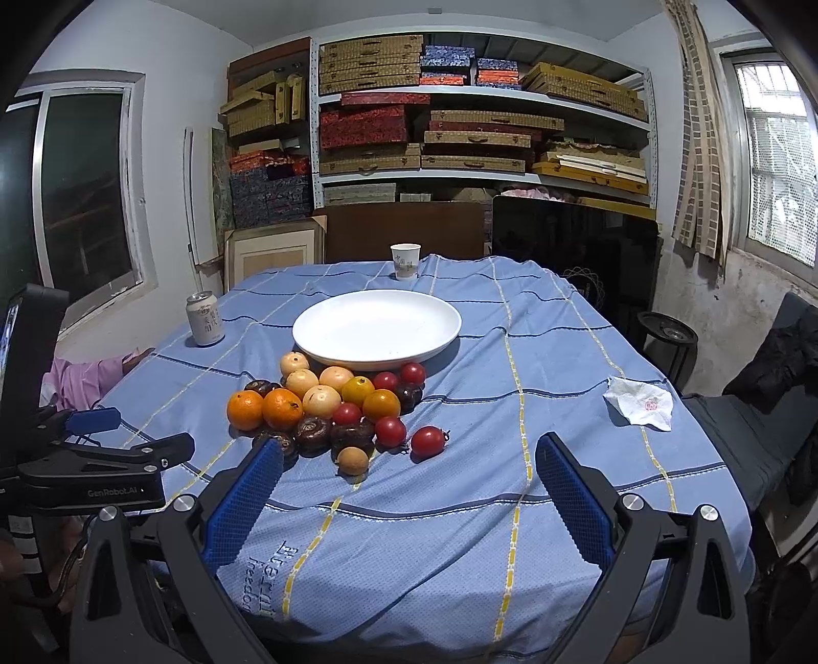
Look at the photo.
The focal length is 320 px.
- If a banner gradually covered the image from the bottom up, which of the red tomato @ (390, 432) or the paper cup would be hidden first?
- the red tomato
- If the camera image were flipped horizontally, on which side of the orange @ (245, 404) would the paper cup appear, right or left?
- left
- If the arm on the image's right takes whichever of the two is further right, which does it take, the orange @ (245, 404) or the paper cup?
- the paper cup
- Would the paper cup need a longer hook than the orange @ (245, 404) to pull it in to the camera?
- yes
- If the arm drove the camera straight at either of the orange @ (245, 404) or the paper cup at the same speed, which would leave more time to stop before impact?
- the paper cup
